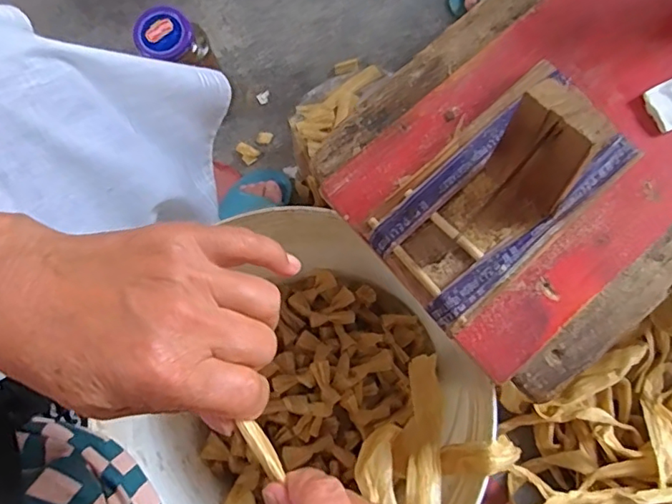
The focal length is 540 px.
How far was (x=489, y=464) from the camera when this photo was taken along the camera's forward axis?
0.366 metres

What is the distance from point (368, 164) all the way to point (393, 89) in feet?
0.204

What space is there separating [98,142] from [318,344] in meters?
0.309

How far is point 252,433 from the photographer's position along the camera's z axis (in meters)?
0.252

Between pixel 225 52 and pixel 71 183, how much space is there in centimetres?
54.3

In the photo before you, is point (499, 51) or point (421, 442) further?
point (421, 442)

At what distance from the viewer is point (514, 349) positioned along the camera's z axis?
1.044 feet

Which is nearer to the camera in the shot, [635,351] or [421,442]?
[421,442]

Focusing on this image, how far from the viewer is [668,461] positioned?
1.991 feet

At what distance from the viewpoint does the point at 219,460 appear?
564mm

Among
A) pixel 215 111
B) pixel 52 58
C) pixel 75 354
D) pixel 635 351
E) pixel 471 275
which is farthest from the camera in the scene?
pixel 635 351

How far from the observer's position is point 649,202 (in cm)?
32.7

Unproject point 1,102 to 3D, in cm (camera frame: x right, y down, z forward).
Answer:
(-22.0, -9.8, 37.2)

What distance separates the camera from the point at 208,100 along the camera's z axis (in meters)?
0.568

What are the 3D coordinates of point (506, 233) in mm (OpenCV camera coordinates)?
(102, -11, 314)

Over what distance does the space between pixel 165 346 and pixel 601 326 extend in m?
0.257

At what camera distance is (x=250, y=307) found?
25.0cm

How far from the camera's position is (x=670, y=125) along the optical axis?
13.12 inches

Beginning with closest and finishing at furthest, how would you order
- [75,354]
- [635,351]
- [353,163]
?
[75,354]
[353,163]
[635,351]

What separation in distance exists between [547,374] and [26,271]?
28.2cm

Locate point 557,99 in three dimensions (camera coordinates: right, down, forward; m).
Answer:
(0.107, -0.074, 0.254)

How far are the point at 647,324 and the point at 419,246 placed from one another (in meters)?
0.502

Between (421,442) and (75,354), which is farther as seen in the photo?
(421,442)
